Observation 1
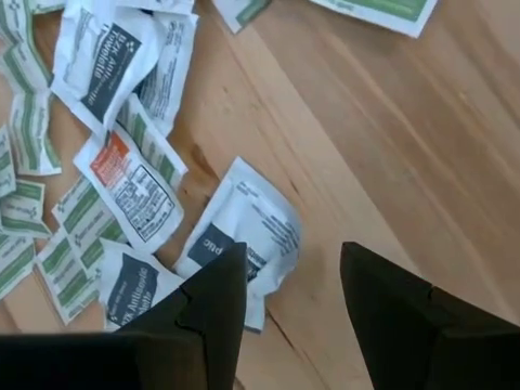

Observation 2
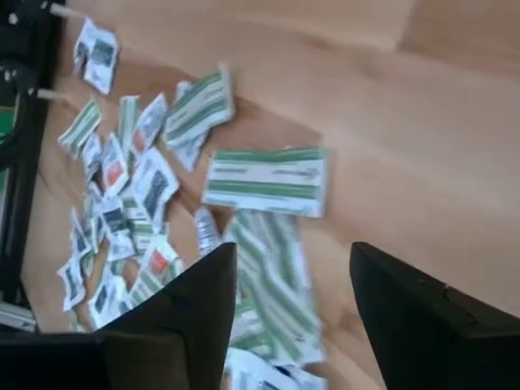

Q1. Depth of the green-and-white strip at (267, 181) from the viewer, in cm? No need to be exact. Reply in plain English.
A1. I'd say 20 centimetres.

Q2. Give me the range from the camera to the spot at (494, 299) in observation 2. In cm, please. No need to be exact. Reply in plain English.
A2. Roughly 12 centimetres from the viewpoint.

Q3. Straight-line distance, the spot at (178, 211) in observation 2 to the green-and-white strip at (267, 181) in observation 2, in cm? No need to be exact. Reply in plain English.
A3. I get 9 centimetres.

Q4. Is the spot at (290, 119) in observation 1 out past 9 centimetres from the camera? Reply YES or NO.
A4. YES

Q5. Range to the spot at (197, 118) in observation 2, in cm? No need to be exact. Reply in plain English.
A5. The spot at (197, 118) in observation 2 sits about 24 centimetres away.

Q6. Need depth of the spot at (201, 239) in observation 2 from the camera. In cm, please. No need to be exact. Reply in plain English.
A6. About 24 centimetres from the camera.

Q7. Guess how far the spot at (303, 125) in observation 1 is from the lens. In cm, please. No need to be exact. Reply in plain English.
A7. It's 12 centimetres away.

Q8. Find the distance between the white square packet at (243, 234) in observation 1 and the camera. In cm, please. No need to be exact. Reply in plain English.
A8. Approximately 14 centimetres.

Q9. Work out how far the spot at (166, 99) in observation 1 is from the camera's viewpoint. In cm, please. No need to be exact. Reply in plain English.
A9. 14 centimetres.

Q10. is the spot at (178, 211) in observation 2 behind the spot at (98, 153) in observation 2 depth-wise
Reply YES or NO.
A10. NO

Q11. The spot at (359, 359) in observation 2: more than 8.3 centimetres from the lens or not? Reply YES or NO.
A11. YES

